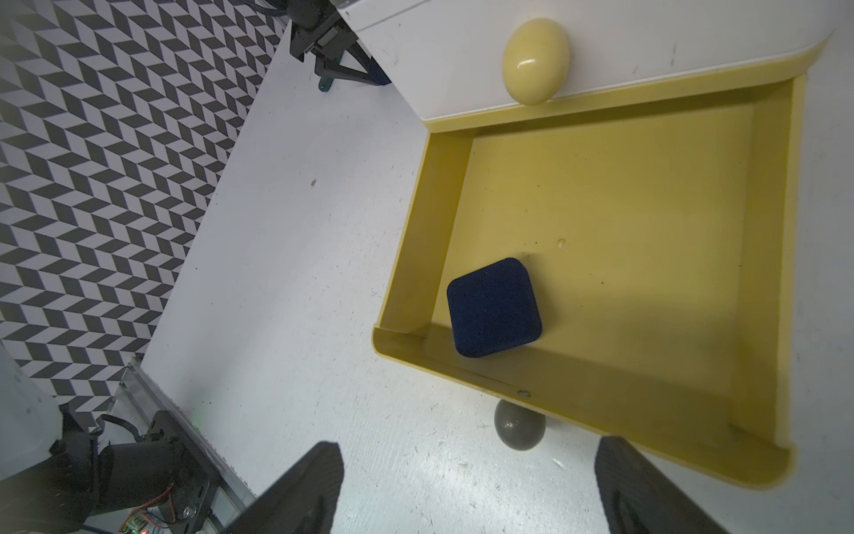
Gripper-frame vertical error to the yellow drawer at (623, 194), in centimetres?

Up by 4.8 centimetres.

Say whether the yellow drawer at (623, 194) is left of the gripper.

No.

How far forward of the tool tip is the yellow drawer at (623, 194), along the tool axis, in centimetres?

Around 13.6 centimetres.

